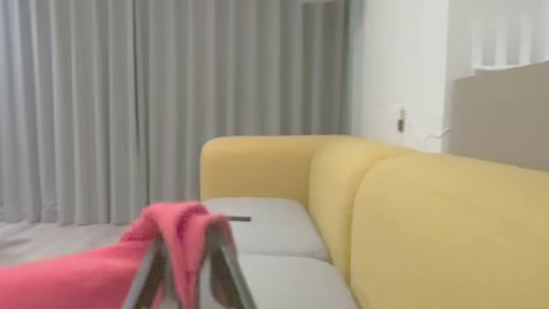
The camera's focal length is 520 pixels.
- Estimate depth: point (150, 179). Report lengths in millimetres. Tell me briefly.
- The estimated depth of point (150, 179) from the camera is 3738 millimetres.
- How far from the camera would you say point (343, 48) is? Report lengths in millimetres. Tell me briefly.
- The distance from the camera to point (343, 48) is 3737 millimetres.
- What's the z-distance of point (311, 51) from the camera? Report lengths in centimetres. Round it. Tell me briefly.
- In camera coordinates, point (311, 51) has a depth of 373 centimetres.
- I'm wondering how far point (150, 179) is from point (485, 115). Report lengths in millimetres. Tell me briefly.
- The 3D distance between point (485, 115) and point (150, 179) comes to 2688 millimetres.
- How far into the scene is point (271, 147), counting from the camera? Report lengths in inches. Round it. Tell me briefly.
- The distance between the lens and point (271, 147) is 112 inches.
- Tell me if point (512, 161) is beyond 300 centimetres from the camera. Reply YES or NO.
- NO
